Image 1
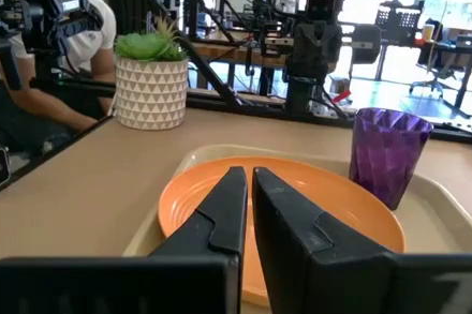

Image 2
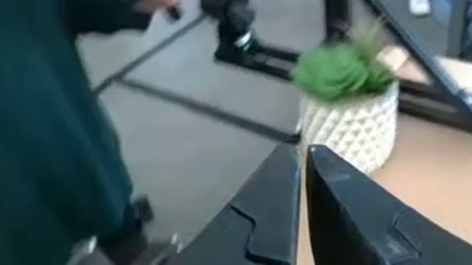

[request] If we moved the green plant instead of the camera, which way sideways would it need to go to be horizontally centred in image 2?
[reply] Left
